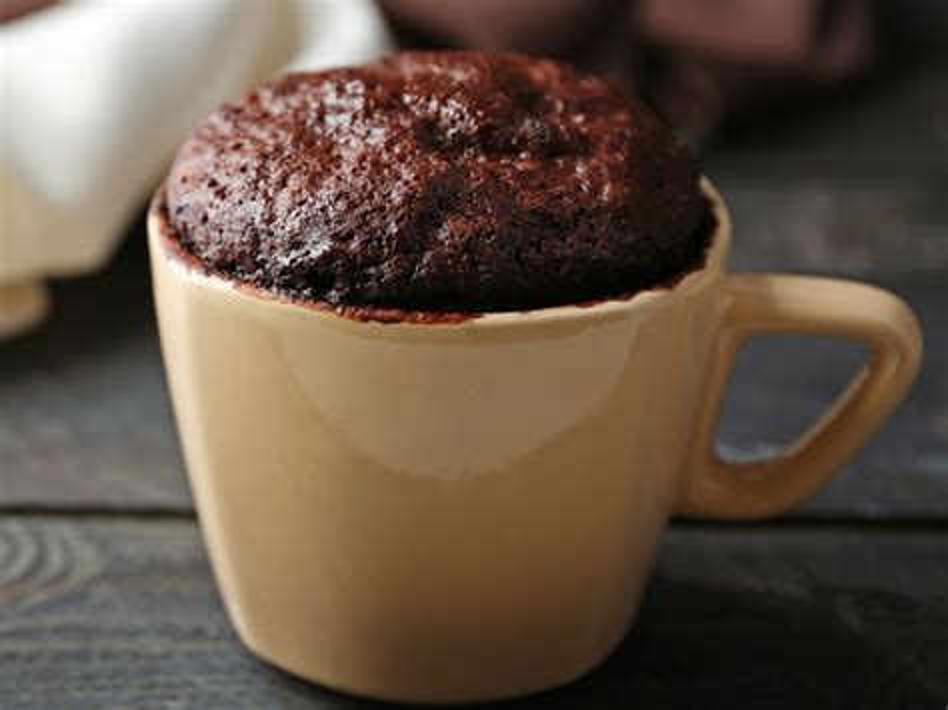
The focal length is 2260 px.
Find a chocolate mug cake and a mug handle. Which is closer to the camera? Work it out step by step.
Chocolate mug cake: at (439, 189), depth ≈ 33.1 cm
Mug handle: at (835, 423), depth ≈ 37.1 cm
Compare the depths: 33.1 < 37.1
Closer: chocolate mug cake
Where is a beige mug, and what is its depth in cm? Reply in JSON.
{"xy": [481, 465], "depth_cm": 33.4}
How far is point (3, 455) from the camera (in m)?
0.43
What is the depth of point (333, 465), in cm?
33.6
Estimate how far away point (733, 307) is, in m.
0.35
